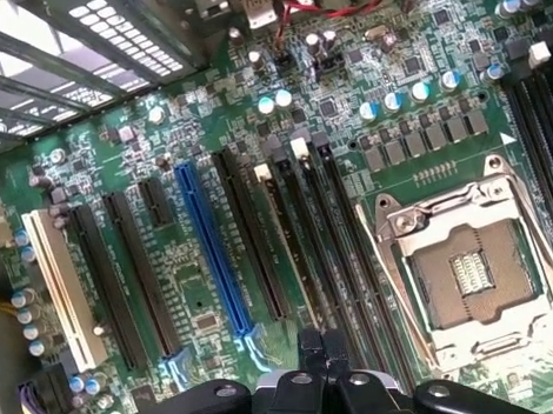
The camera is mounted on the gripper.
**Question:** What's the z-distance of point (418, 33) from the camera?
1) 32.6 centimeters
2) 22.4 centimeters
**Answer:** 2)

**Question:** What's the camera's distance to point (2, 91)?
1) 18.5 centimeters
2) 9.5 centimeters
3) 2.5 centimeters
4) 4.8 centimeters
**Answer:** 1)

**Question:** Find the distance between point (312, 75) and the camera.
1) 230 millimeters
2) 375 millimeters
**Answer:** 1)

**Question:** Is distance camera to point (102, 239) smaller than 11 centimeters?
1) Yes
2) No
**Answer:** 2)

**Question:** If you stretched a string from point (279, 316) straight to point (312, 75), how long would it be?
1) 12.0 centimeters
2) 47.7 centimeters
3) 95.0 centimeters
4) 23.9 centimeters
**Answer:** 1)

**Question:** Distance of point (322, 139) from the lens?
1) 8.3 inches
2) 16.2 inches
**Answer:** 1)

